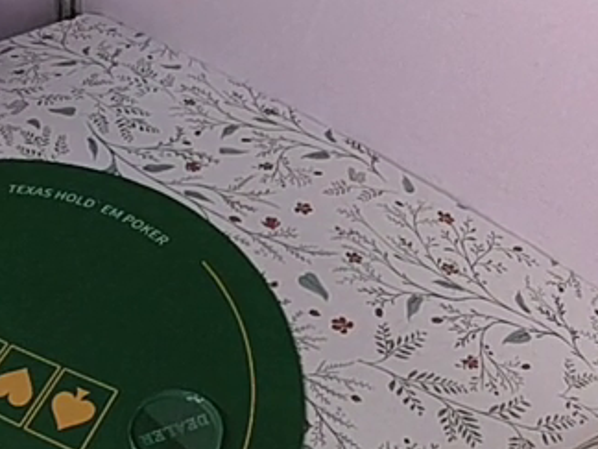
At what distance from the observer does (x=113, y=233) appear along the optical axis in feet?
1.697

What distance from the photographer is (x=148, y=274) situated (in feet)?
1.600

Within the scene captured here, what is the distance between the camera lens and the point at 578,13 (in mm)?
486

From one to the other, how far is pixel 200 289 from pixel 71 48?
45.9 cm

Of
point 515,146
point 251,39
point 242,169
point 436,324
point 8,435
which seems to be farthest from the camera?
point 251,39

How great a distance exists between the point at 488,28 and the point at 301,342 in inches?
12.95

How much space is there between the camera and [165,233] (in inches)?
20.83

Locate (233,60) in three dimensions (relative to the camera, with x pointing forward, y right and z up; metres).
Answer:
(0.755, -0.079, 0.202)

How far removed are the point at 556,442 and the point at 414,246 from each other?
0.730 feet

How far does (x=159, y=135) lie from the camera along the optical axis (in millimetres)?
644

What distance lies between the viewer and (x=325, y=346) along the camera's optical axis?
46.6 cm

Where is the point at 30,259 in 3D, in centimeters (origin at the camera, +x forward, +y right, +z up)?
(47.6, -21.6, -2.7)

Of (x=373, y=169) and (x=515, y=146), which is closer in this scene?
(x=515, y=146)

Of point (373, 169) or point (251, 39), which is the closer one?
point (373, 169)

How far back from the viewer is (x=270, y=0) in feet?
2.238

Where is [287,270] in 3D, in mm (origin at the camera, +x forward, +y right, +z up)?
(522, -10, -38)

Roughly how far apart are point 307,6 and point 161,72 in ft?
0.684

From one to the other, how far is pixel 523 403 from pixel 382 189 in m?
0.265

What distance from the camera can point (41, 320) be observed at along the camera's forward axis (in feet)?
1.417

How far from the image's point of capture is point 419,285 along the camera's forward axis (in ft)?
1.761

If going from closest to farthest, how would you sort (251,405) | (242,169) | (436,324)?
(251,405), (436,324), (242,169)

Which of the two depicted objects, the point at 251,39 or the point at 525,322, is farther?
the point at 251,39

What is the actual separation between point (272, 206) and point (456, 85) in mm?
214
